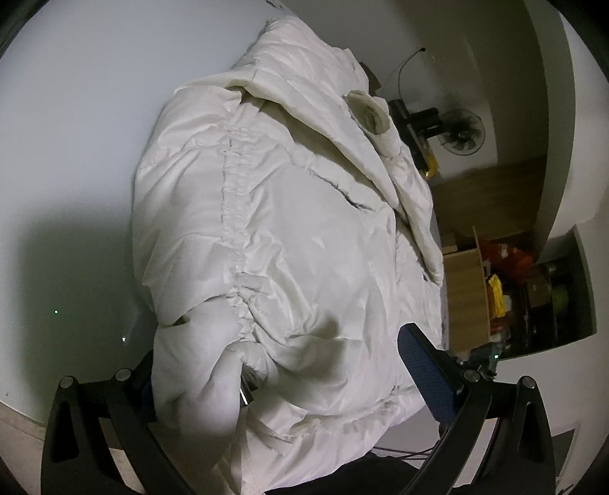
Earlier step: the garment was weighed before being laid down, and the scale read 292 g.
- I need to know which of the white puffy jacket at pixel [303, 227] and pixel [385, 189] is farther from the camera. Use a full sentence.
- Of the white puffy jacket at pixel [303, 227] and pixel [385, 189], the one farther from the camera is pixel [385, 189].
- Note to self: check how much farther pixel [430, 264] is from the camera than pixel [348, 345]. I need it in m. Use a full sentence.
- The depth offset of pixel [430, 264] relative to pixel [348, 345] is 0.257 m.
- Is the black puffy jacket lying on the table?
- The puffy jacket lying there is white, not black.
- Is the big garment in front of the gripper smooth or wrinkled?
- It is wrinkled and bunched up.
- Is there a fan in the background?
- Yes, there is a fan in the background on the right.
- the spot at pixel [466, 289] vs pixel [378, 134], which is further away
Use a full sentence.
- Between the spot at pixel [466, 289] and pixel [378, 134], the more distant from the lens is the spot at pixel [466, 289].
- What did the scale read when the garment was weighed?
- The scale read 292 g.
